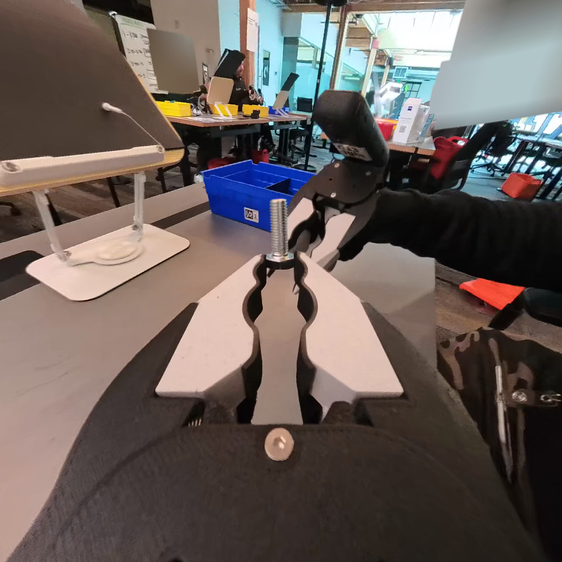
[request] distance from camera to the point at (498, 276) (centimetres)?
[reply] 33.0 cm.
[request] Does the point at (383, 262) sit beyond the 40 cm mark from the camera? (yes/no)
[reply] Yes.
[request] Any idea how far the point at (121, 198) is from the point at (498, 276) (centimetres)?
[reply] 295.6 cm.
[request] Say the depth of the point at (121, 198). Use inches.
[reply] 94.8 in.
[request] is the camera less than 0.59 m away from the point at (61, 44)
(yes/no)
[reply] Yes.
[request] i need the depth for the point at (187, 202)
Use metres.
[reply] 0.678 m.
